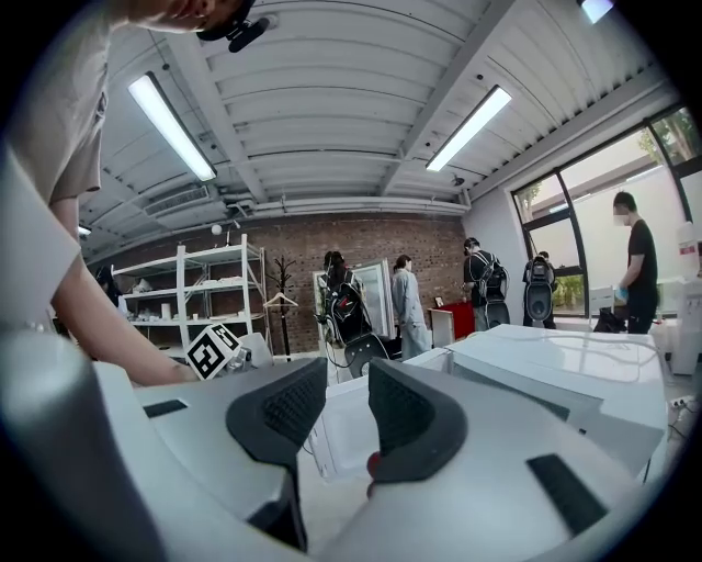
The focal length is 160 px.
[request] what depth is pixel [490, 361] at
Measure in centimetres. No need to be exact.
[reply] approx. 23 centimetres
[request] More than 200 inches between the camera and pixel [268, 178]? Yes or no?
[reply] no
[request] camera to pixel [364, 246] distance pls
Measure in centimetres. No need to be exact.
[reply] approx. 270 centimetres
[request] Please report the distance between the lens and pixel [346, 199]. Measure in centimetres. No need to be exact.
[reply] approx. 227 centimetres
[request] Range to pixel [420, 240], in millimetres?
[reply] approx. 2879 millimetres
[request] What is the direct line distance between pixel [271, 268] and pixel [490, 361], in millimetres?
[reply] approx. 2677 millimetres
